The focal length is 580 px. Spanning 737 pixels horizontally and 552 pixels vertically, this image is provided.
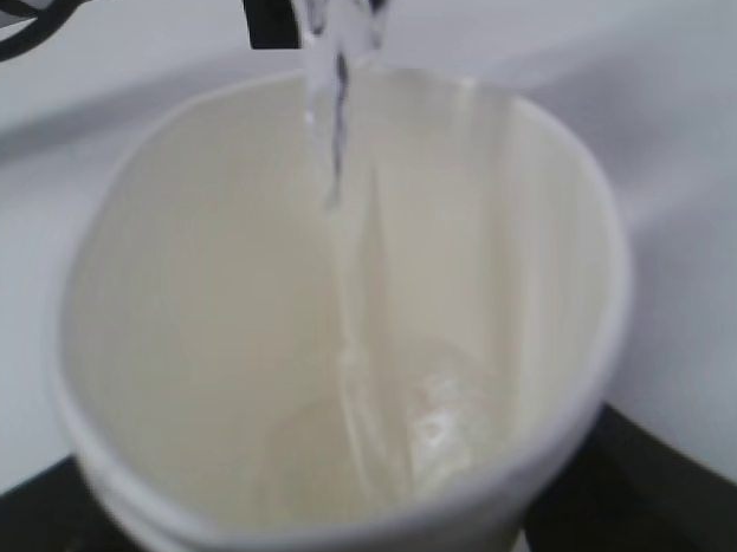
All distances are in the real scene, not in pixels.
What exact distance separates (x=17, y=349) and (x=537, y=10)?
0.38 meters

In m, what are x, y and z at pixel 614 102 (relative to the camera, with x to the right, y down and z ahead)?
(0.131, -0.093, 0.307)

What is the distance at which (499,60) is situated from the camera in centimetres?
36.5

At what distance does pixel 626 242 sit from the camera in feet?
0.75

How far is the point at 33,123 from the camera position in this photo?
0.41 m

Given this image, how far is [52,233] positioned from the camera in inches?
12.01

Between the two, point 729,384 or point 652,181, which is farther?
point 652,181

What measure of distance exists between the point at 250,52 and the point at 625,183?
12.14 inches

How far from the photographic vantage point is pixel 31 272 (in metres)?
0.28

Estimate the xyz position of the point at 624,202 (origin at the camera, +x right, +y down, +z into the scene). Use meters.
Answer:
(0.110, -0.032, 0.249)

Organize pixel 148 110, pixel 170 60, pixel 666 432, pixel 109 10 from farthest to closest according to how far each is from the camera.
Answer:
pixel 109 10 → pixel 170 60 → pixel 148 110 → pixel 666 432

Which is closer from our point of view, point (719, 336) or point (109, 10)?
point (719, 336)

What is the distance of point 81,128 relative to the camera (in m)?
0.40

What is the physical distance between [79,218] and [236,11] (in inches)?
11.87

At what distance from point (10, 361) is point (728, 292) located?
27.7cm

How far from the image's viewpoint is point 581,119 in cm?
30.1

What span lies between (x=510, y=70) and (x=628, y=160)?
0.12m

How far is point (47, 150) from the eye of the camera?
37.7 cm

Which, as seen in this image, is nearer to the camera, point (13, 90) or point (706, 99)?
point (706, 99)

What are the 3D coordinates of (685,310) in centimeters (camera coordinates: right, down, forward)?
(11.1, 1.2, 20.4)

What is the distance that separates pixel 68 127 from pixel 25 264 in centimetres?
15.1

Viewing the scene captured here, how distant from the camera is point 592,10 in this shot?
39.5cm

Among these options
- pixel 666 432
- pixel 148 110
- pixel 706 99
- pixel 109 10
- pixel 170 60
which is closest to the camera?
pixel 666 432
